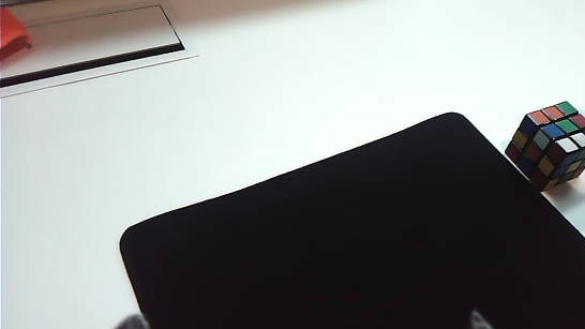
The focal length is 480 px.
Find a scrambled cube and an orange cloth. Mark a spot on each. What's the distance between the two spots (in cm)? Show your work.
Scrambled cube: at (555, 143), depth ~ 45.1 cm
Orange cloth: at (15, 39), depth ~ 49.0 cm
Gap in the image plane ~ 53.6 cm
Depth gap = 49.0 - 45.1 = 3.9 cm
Total distance = sqrt(gap in the image plane**2 + depth gap**2) = sqrt(53.6**2 + 3.9**2) = 53.7 cm
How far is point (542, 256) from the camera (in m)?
0.430
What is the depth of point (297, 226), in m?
0.414
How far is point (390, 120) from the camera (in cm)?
52.2
